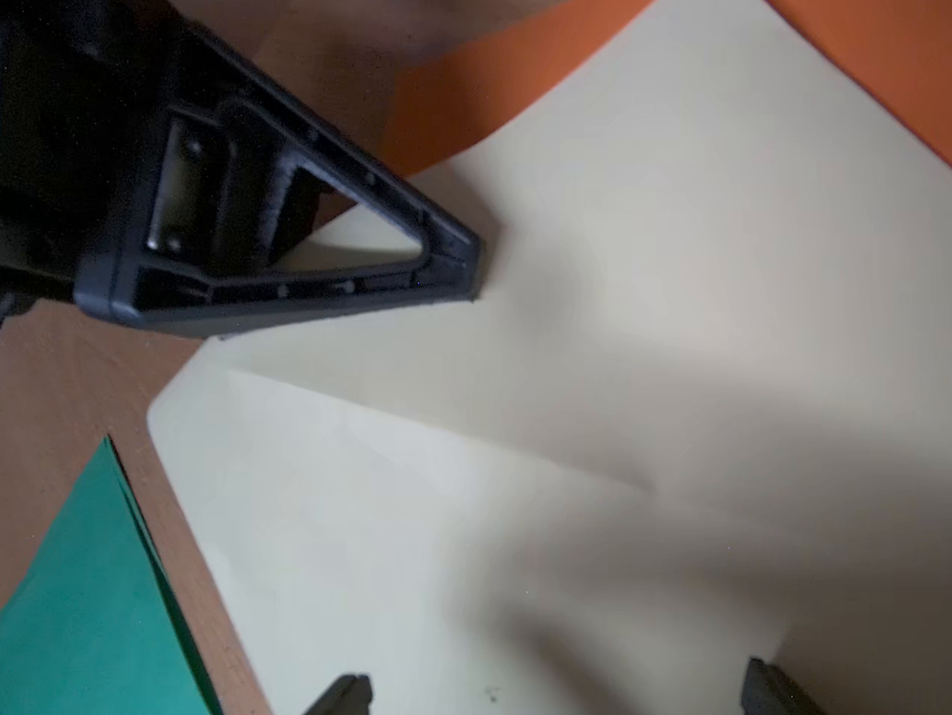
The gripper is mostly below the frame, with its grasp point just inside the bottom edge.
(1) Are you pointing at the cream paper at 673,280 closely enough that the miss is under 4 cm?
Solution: No.
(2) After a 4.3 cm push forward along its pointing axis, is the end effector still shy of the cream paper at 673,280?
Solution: Yes.
